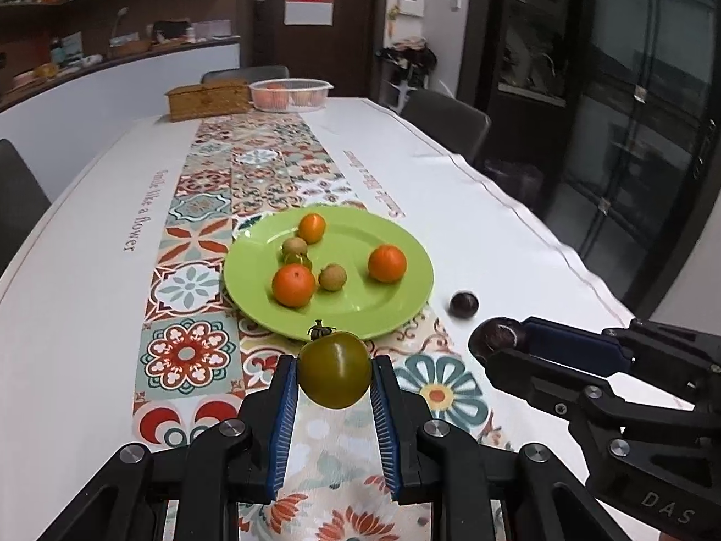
In a depth visualization where nearer surfaces are drawn brighter, which would appear darker, the green fruit @ <332, 363> or the orange @ <387, 264>?

The orange

Ranked by vertical place in the image, with rank 1 nearest the top edge, which of the orange @ <387, 264> or the green fruit @ <332, 363> has the lower-numbered rank?

The orange

Reading the picture as a north-up map, is the green fruit @ <332, 363> further south than the orange @ <387, 264>?

Yes

